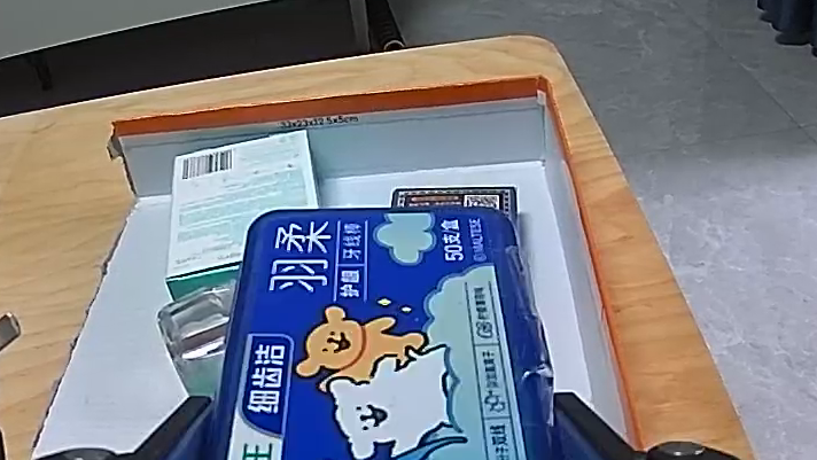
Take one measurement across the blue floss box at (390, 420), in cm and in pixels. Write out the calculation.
Physical span ≈ 5.0 cm
Opposite edges: (211, 422), (551, 419)
Apparent span = sqrt((551 - 211)^2 + (422 - 419)^2) = 340 px
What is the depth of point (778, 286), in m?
0.85
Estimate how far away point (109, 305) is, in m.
0.39
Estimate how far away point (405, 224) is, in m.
0.15
